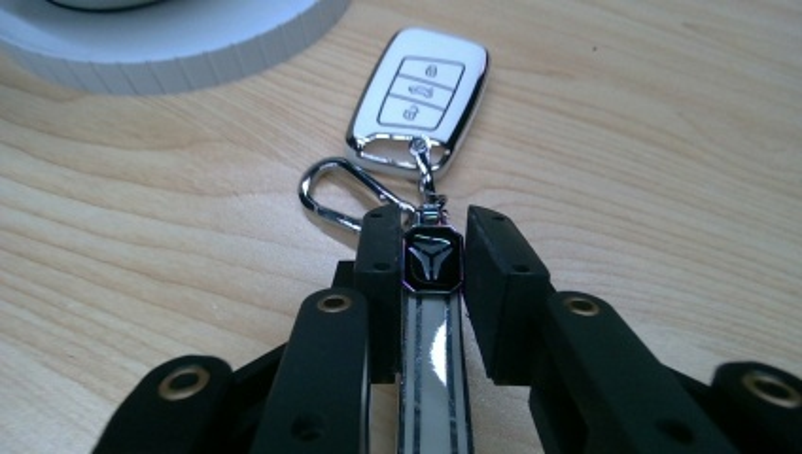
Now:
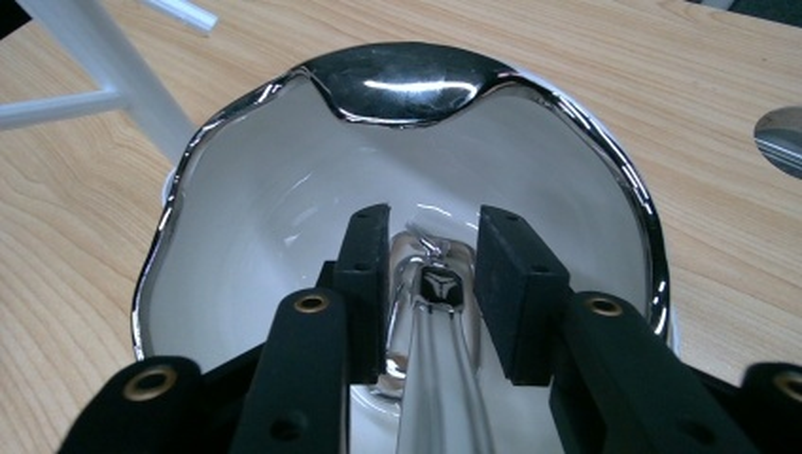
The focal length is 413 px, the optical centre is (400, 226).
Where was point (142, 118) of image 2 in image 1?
out of view
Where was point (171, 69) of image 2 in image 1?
out of view
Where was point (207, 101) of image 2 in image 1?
out of view
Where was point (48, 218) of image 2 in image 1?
out of view
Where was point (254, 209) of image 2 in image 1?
out of view
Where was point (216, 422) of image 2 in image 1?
on the gripper
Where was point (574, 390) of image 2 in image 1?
on the gripper
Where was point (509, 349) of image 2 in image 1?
on the gripper
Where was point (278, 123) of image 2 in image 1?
out of view
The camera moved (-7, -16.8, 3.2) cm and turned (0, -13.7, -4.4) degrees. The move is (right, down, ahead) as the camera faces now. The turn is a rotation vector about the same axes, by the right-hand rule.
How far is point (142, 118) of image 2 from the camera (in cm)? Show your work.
Match in image 1: out of view, so can't triangulate
Estimated depth ≈ 16.9 cm
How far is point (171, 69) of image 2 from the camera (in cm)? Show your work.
Match in image 1: out of view, so can't triangulate
Estimated depth ≈ 30.1 cm
